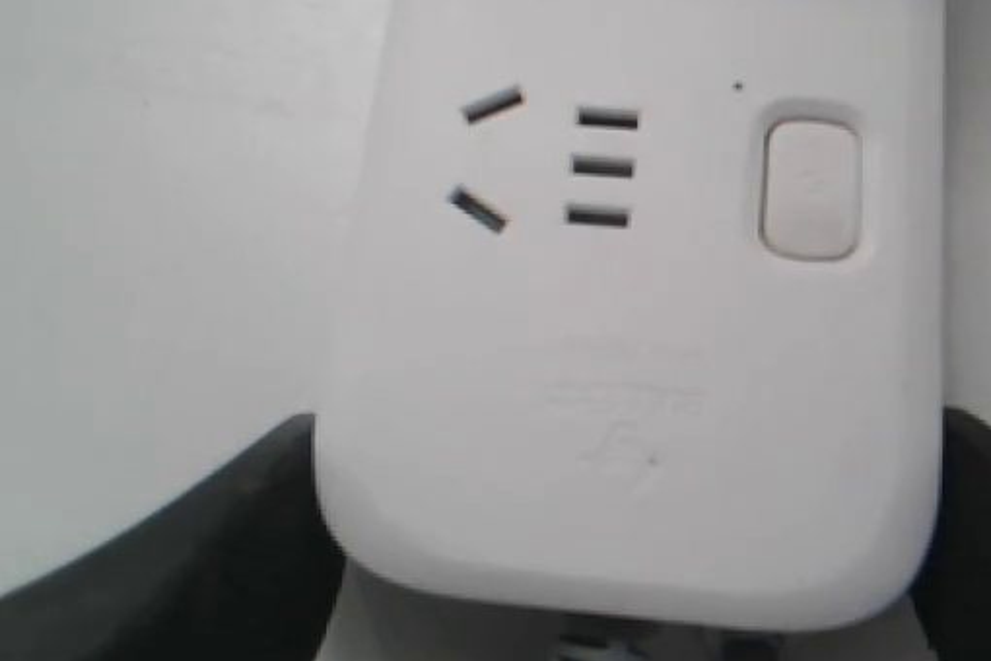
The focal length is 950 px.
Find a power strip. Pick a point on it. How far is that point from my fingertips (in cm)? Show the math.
Where the fingertips would meet: at (631, 519), depth ~ 12.0 cm
Power strip: at (642, 327), depth ~ 11.2 cm
Ahead = object depth - fingertip depth = 11.2 - 12.0 = -0.8 cm
Right of the fingertips ~ 0.1 cm
Down from the fingertips ~ -2.4 cm
Straight-line distance = sqrt(ahead**2 + right**2 + down**2) = sqrt((-0.8)**2 + 0.1**2 + (-2.4)**2) = 2.5 cm
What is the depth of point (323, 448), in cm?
11.0
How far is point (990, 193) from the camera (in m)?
0.145
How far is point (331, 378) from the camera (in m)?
0.112
